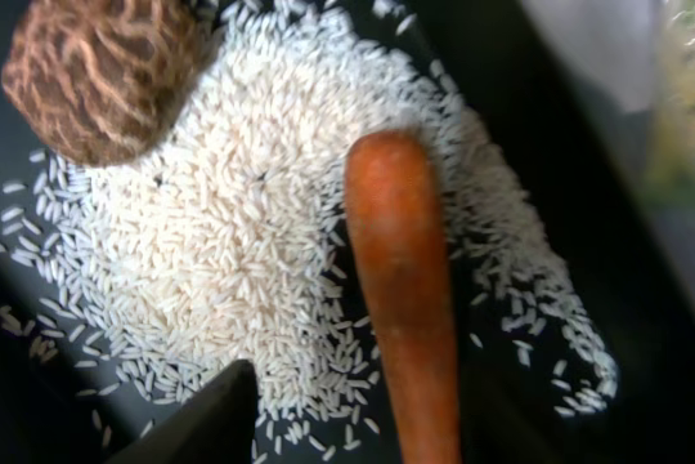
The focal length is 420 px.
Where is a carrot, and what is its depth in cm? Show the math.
Position in the image: (393, 197)
Opposite edges: (367, 304), (449, 293)
Size in pixels = √((449 - 367)² + (304 - 293)²) = 83 px
Actual size ≈ 2.4 cm
Distance from the camera = focal length × actual size / size in pixels = 420 × 2.4 / 83 = 12.1 cm
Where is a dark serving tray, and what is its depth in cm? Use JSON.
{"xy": [671, 420], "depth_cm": 14.6}
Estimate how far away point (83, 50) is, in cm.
10.7
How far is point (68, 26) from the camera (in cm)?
10.7
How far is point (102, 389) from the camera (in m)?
0.137
